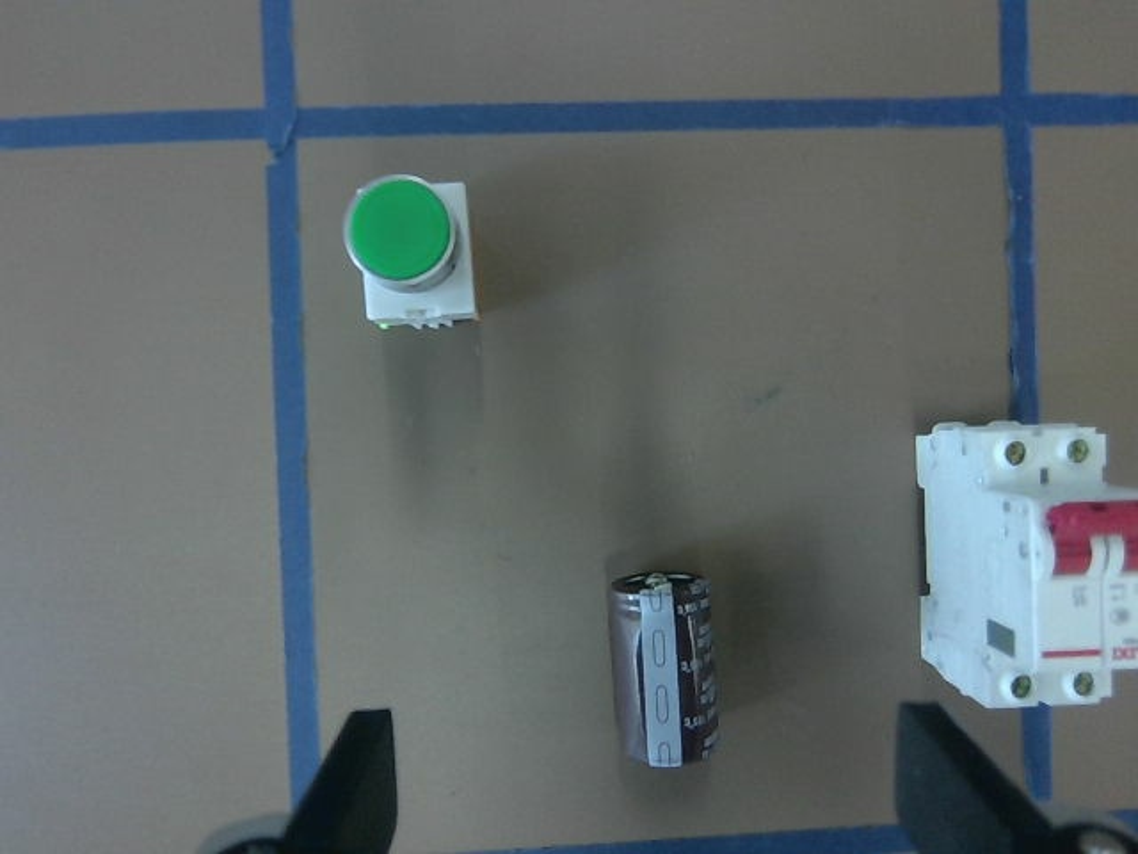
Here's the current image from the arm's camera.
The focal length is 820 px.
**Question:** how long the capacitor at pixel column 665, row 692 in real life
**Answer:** Approx. 5.7 centimetres

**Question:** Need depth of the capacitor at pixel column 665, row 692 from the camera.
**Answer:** Approx. 24.8 centimetres

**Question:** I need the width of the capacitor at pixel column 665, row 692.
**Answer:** Approx. 3.1 centimetres

